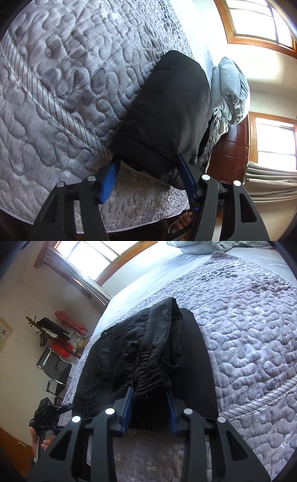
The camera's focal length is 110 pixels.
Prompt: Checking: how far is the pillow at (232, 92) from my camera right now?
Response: About 81.7 cm.

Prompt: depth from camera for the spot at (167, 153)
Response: About 12.3 cm.

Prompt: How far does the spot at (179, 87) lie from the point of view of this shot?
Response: About 15.7 cm.

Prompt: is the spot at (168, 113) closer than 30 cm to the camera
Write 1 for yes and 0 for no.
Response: 1

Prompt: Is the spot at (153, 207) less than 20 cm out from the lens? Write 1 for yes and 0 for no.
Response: 0

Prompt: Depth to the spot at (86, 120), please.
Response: About 11.2 cm.

